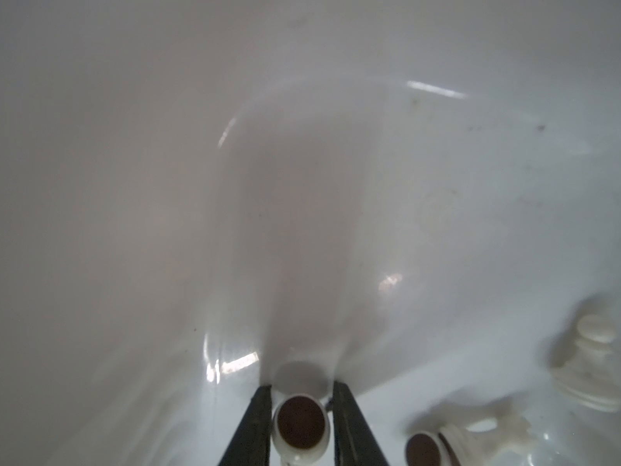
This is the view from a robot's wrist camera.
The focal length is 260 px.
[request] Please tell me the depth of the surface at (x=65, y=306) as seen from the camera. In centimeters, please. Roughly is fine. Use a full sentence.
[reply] The surface at (x=65, y=306) lies at roughly 9 centimeters from the camera.
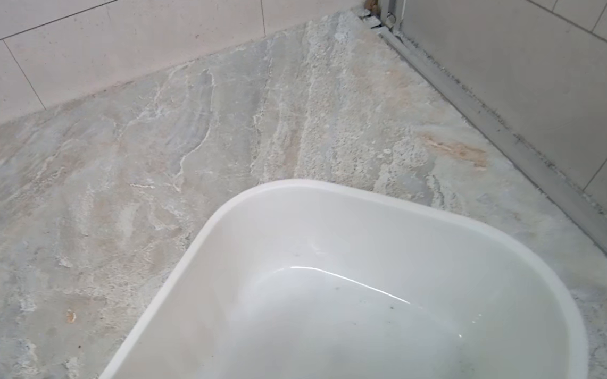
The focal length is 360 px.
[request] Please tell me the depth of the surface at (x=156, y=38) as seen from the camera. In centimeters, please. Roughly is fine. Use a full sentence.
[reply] The surface at (x=156, y=38) lies at roughly 46 centimeters from the camera.
